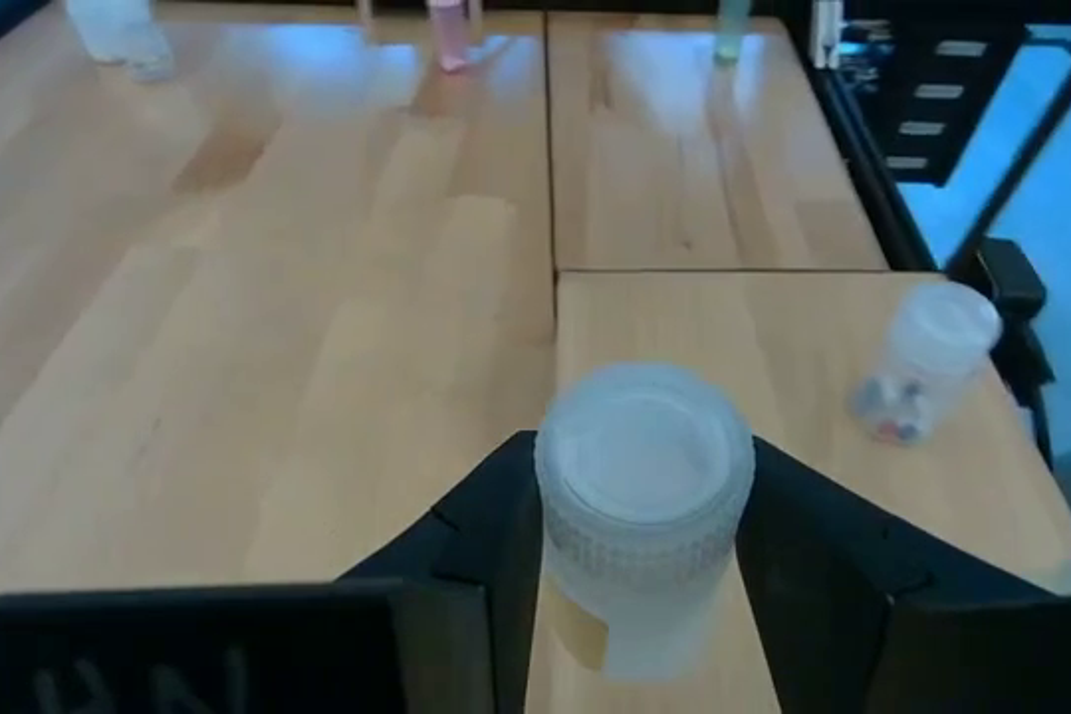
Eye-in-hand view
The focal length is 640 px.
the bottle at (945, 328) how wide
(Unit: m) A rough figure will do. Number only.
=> 0.03
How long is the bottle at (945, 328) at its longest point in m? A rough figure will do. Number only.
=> 0.07
